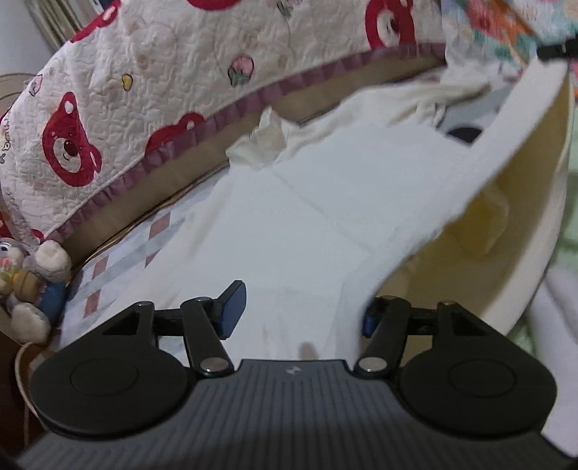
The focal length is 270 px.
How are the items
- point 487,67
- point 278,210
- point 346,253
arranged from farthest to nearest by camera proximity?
1. point 487,67
2. point 278,210
3. point 346,253

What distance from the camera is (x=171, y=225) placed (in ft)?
1.952

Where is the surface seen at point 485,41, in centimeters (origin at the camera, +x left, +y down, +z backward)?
(-59.4, -56.1, -51.2)

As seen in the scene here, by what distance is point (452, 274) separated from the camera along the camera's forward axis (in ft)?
0.829

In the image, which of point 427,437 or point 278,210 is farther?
point 278,210

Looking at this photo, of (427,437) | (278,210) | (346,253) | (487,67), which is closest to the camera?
(427,437)

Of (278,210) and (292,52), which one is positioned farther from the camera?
(292,52)

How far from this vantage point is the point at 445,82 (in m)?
0.498

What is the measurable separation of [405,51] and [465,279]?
69.2 cm

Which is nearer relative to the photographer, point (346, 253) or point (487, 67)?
point (346, 253)

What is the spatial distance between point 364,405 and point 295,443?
1.8 cm

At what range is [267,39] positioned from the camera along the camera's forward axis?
1.773 ft

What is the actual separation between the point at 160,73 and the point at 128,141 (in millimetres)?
192

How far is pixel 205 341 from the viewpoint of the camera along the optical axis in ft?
0.235

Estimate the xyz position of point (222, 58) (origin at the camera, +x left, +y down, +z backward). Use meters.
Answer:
(0.165, -0.396, -0.541)

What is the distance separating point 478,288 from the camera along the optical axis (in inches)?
8.93

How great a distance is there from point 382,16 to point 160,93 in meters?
0.608

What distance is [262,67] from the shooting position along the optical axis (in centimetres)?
58.0

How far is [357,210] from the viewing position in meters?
0.384

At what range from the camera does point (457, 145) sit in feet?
1.254

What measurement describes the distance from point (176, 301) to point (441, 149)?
49.7 centimetres

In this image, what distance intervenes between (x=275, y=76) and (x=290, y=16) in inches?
6.64

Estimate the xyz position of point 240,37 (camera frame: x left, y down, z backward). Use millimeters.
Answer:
(122, -446, -520)
